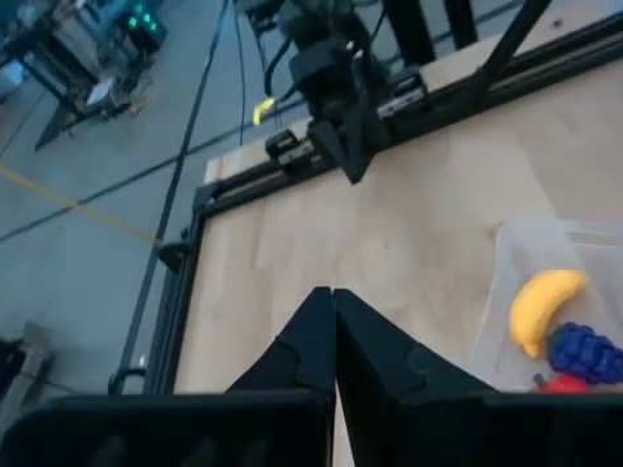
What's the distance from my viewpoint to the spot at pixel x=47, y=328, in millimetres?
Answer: 2235mm
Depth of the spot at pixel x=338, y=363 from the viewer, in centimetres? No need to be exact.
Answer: 9cm
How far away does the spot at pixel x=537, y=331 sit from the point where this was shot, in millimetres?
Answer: 399mm
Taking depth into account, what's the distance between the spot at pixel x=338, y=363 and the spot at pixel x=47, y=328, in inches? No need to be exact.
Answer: 104in
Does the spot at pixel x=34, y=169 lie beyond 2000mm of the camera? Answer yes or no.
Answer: yes
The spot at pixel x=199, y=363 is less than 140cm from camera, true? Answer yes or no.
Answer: yes
